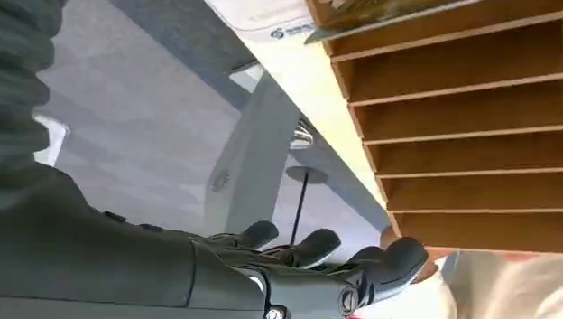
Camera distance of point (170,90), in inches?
75.5 in
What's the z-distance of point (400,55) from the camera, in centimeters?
19.6 cm
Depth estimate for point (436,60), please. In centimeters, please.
18.2 cm
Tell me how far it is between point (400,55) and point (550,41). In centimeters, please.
6.6 cm
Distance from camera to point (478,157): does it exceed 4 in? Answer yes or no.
Yes
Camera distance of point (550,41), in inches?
6.1 in
